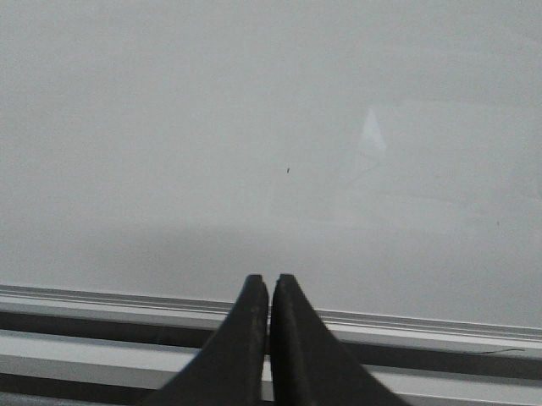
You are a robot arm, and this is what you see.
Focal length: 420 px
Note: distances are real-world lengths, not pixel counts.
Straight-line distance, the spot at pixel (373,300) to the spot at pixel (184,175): 132 millimeters.
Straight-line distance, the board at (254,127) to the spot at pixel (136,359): 191 millimeters.
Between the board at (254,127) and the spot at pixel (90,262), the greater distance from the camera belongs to the spot at pixel (90,262).
